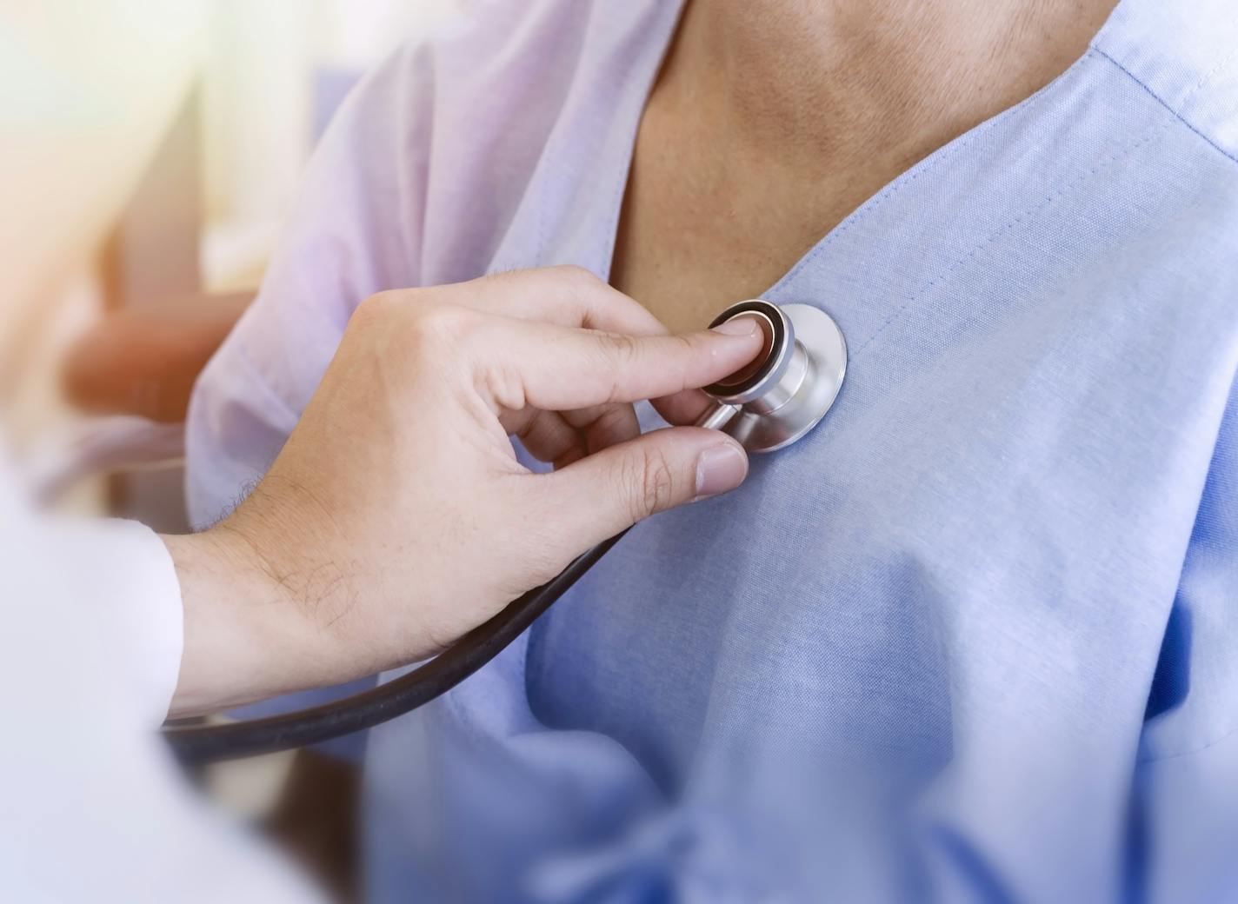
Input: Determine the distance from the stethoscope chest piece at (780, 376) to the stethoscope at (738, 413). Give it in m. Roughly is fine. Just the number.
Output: 0.02
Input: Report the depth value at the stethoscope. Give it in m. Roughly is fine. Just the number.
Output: 0.46
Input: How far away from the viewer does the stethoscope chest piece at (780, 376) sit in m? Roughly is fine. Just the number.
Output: 0.44
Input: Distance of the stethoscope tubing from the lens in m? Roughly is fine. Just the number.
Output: 0.43
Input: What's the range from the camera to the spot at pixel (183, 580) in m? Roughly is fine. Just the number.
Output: 0.43
